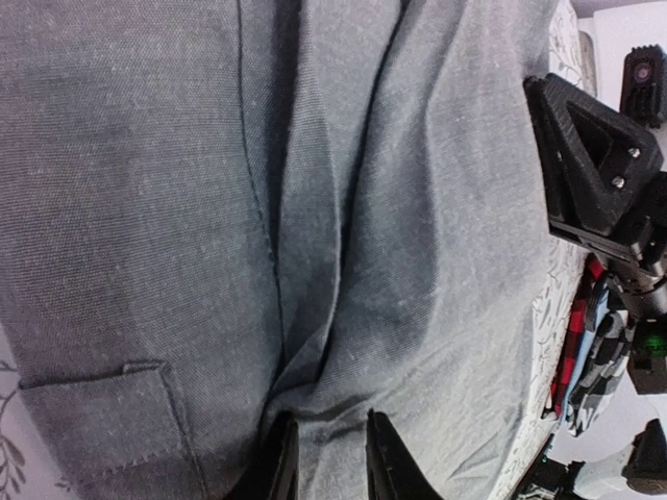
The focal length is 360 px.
what depth is the spot at pixel x=610, y=105 at
Tell me briefly.
Depth: 29.5 cm.
How far is the spot at pixel x=575, y=369 from me, looking through this camera? Tell me briefly.
I'd estimate 38.1 cm.
Check whether the distance from the camera to the spot at pixel x=261, y=280 exceeds 5.3 cm. (Y/N)
Y
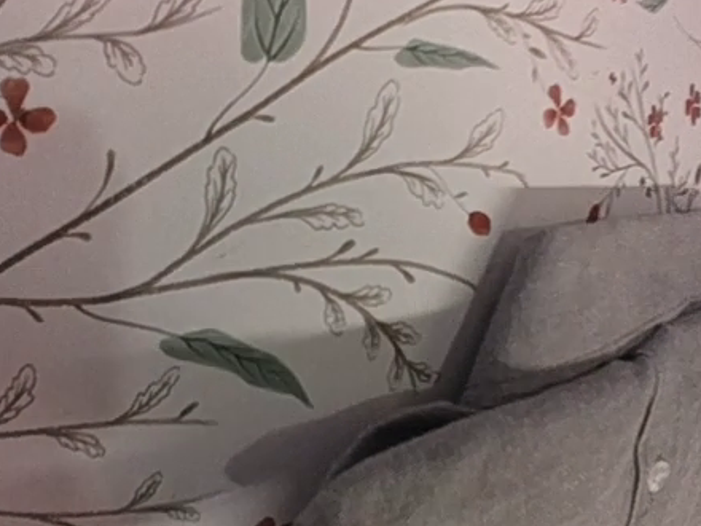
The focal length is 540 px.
what depth is the spot at pixel x=582, y=164 at
Tell me briefly.
Depth: 14.6 cm.
How far is the spot at pixel x=32, y=443 from me, looking through this camera? Tell me briefly.
I'd estimate 8.3 cm.
Check whether the distance from the camera to the spot at pixel x=356, y=276 exceeds 20 cm. (Y/N)
N
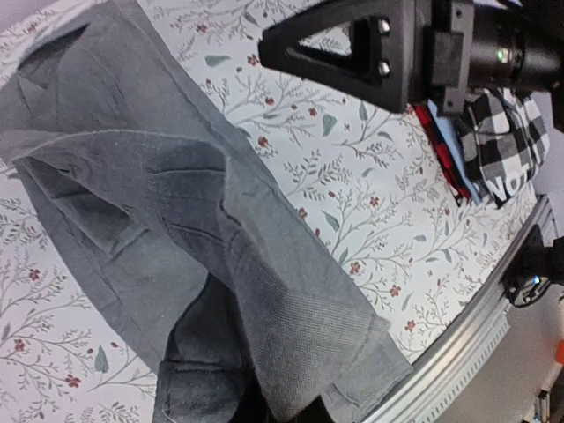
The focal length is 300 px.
what depth is the spot at pixel x=218, y=144 at
Tell me briefly.
Depth: 29.6 cm.
How far is the spot at pixel x=488, y=66 from me, looking through this camera? Tell me briefly.
I'd estimate 12.6 cm.
Check whether the distance from the camera to the spot at pixel x=270, y=154 exceeds 20 cm. (Y/N)
Y
